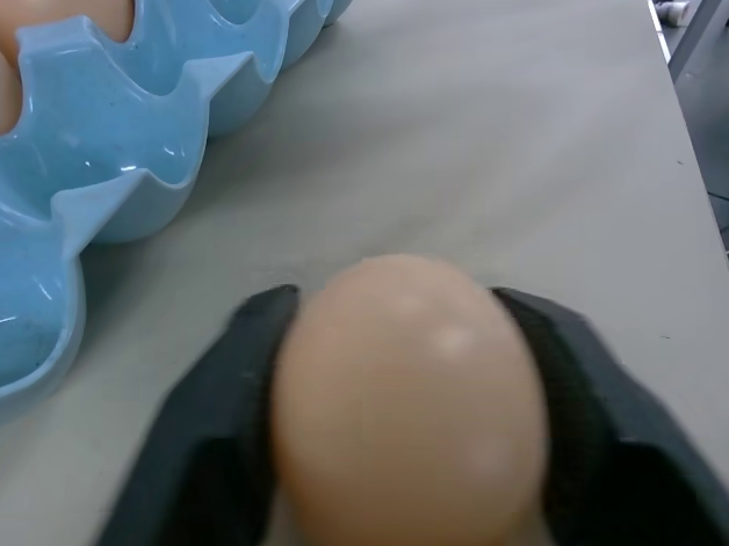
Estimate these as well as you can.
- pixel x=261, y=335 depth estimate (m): 0.074
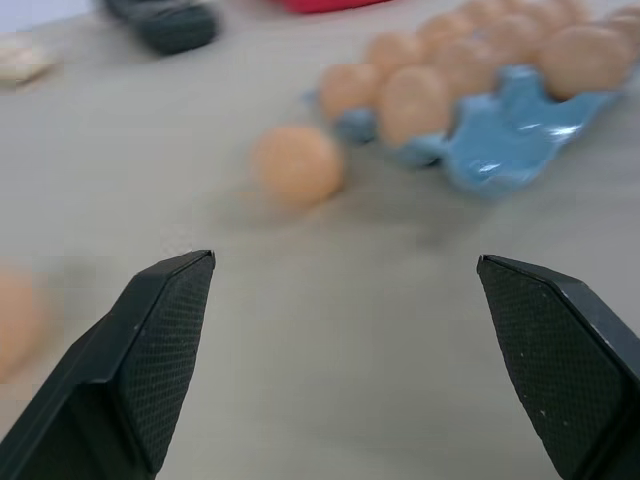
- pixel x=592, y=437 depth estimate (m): 0.062
